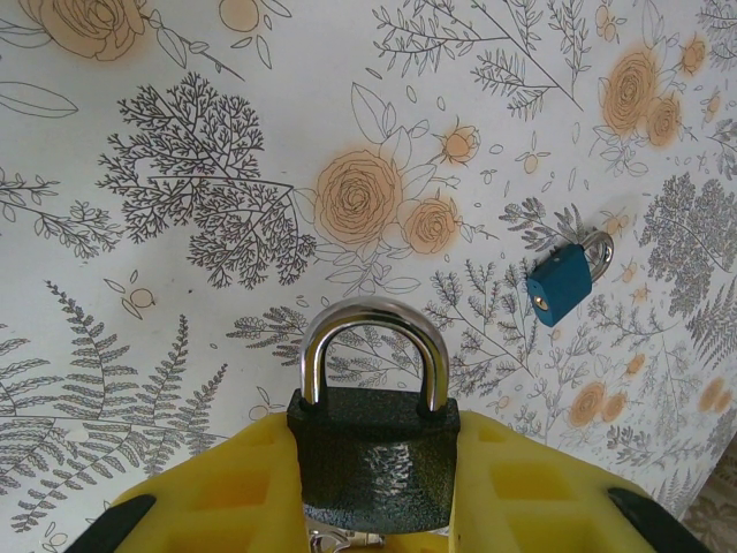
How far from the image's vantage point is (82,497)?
17.3cm

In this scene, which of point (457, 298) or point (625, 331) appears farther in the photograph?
point (625, 331)

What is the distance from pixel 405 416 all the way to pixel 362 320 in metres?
0.021

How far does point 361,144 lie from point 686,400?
43.2 cm

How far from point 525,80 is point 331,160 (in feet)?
0.343

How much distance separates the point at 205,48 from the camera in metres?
0.143

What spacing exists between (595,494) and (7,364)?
173mm

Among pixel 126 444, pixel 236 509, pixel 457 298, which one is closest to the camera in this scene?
pixel 236 509

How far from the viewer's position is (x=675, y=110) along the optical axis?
270mm

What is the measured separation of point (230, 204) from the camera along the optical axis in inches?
6.44

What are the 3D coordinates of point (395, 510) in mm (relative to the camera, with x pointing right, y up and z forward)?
(4, -45, 86)

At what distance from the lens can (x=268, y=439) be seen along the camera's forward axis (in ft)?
0.266

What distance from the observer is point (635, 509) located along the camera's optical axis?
0.058 m

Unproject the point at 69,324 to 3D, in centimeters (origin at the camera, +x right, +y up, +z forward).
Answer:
(-10.3, -1.6, 15.1)

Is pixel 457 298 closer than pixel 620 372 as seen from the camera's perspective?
Yes

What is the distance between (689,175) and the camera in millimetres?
301

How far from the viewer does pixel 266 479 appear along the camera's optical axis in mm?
70

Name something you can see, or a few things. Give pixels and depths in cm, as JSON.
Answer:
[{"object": "blue padlock", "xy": [561, 285], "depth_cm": 25.2}, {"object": "black padlock", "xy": [374, 442], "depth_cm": 8.1}, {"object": "floral table cover", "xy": [174, 138], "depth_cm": 14.8}]
